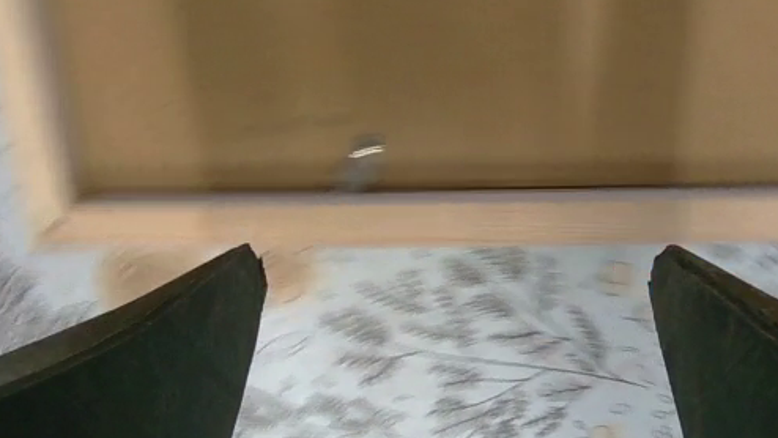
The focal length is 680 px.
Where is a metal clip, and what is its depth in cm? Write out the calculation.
Location: (361, 164)
Endpoints: (354, 191), (368, 134)
Size in the image = √((368 − 354)² + (191 − 134)²) = 59 px
Actual size ≈ 1.9 cm
Distance = focal length × actual size / size in the image = 680 × 1.9 / 59 = 21.9 cm
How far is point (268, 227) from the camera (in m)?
0.231
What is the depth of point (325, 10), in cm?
20.7
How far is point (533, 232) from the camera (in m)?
0.231
